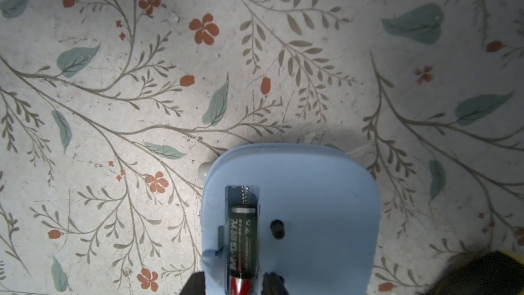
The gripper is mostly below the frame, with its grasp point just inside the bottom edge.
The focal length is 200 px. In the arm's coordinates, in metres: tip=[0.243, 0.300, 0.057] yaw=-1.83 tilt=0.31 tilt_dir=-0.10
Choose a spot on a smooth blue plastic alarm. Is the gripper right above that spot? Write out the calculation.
Smooth blue plastic alarm: pixel (313, 241)
Where the gripper would land: (237, 280)
Offset right in the image ≈ 0.038 m
Offset up in the image ≈ 0.017 m
Image right, in the arm's axes = (cos(yaw), sin(yaw)) = (cos(-1.83), sin(-1.83)) = (-0.256, -0.967)
Image up, in the arm's axes = (-sin(yaw), cos(yaw)) = (0.967, -0.256)
Move = offset right × image right + offset up × image up = 0.038 × (-0.256, -0.967) + 0.017 × (0.967, -0.256) = (0.007, -0.041) m
Target = tip + move = (0.243, 0.300) + (0.007, -0.041) = (0.250, 0.259) m
Distance to move = √(0.007² + (-0.041)²) = 0.042 m
Lined up (within 0.02 m)? 0.042 ≥ 0.02, so no
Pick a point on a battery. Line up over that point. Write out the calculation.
Battery: pixel (242, 241)
Where the gripper would land: (237, 280)
Offset right in the image ≈ 0.003 m
Offset up in the image ≈ 0.017 m
Image right, in the arm's axes = (cos(yaw), sin(yaw)) = (cos(-1.83), sin(-1.83)) = (-0.256, -0.967)
Image up, in the arm's axes = (-sin(yaw), cos(yaw)) = (0.967, -0.256)
Move = offset right × image right + offset up × image up = 0.003 × (-0.256, -0.967) + 0.017 × (0.967, -0.256) = (0.016, -0.007) m
Target = tip + move = (0.243, 0.300) + (0.016, -0.007) = (0.259, 0.293) m
Distance to move = √(0.016² + (-0.007)²) = 0.017 m
Lined up before moving (within 0.02 m)? 0.017 < 0.02, so yes
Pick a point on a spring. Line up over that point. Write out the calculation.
Spring: pixel (244, 194)
Where the gripper would land: (237, 280)
Offset right in the image ≈ 0.003 m
Offset up in the image ≈ 0.039 m
Image right, in the arm's axes = (cos(yaw), sin(yaw)) = (cos(-1.83), sin(-1.83)) = (-0.256, -0.967)
Image up, in the arm's axes = (-sin(yaw), cos(yaw)) = (0.967, -0.256)
Move = offset right × image right + offset up × image up = 0.003 × (-0.256, -0.967) + 0.039 × (0.967, -0.256) = (0.037, -0.013) m
Target = tip + move = (0.243, 0.300) + (0.037, -0.013) = (0.280, 0.287) m
Distance to move = √(0.037² + (-0.013)²) = 0.039 m
Lined up before moving (within 0.02 m)? 0.039 ≥ 0.02, so no
